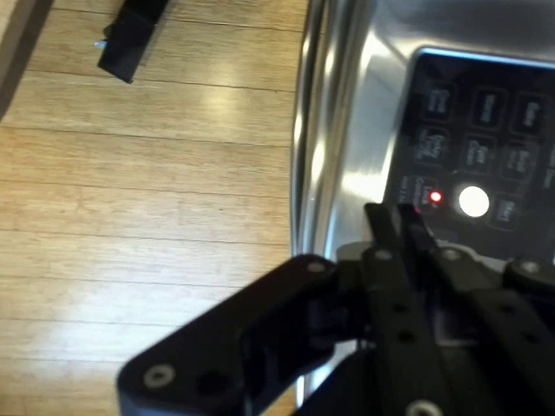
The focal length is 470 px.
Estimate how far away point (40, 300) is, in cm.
127.0
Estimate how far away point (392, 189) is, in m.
0.26
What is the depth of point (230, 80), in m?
1.09
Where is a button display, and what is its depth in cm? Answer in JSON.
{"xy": [489, 97], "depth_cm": 22.7}
